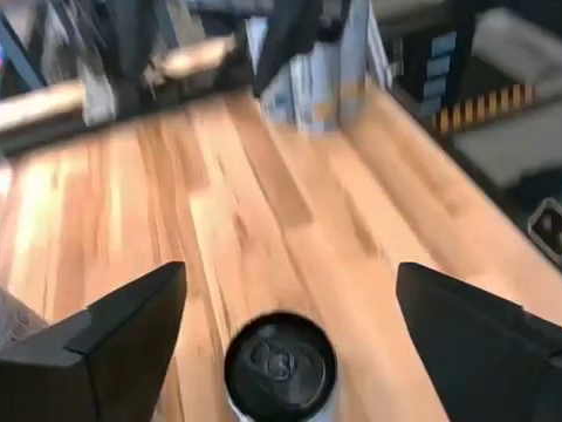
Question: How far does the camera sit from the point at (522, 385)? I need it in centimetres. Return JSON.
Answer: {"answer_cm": 6.5}

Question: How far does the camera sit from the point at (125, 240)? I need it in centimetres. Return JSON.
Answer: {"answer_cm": 44.2}

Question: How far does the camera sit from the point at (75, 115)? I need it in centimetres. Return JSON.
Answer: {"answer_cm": 60.7}

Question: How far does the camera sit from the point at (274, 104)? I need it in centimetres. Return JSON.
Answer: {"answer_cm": 52.4}

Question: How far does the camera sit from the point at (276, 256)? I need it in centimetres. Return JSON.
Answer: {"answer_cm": 40.6}

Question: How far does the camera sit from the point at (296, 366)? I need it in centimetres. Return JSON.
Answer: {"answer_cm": 17.5}

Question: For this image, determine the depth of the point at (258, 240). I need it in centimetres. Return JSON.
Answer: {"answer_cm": 42.1}

